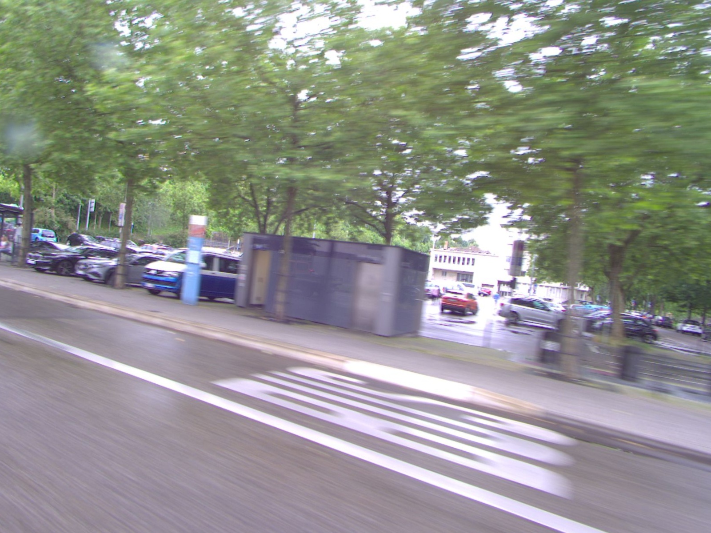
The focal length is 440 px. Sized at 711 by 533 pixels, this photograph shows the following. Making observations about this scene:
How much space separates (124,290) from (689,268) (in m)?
32.4

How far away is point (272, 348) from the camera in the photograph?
27.4 feet

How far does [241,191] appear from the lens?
2796 cm

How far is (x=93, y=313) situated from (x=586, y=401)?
428 inches

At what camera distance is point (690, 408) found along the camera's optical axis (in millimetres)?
8561

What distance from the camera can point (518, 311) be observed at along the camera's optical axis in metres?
28.9

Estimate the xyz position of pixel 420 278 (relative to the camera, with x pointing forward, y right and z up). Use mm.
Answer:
(14843, 2139, -403)

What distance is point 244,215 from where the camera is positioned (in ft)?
91.2

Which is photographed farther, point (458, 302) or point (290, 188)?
point (458, 302)

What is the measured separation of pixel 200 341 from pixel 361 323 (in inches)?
239

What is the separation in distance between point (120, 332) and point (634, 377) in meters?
12.5

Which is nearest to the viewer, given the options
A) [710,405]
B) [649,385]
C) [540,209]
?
[710,405]

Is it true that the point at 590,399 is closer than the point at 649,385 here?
Yes

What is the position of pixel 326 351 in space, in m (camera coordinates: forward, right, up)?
(8.29, -0.56, -1.56)

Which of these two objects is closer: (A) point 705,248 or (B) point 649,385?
(B) point 649,385

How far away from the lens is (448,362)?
931 cm

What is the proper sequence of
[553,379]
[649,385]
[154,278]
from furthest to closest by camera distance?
[154,278] > [649,385] > [553,379]

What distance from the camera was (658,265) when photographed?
2763cm

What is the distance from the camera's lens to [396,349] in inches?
397

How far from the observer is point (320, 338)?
33.1ft

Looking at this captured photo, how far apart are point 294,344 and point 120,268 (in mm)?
11423

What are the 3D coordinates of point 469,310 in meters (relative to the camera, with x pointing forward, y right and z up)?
(30.22, 7.70, -2.86)

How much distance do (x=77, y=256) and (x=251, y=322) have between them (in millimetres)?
12920
